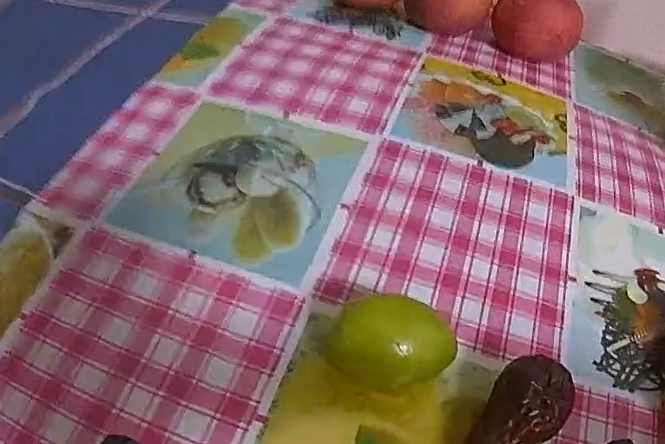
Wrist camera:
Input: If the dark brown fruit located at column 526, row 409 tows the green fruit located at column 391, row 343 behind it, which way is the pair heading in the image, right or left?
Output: right
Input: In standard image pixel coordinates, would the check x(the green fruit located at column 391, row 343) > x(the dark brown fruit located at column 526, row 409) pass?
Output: no
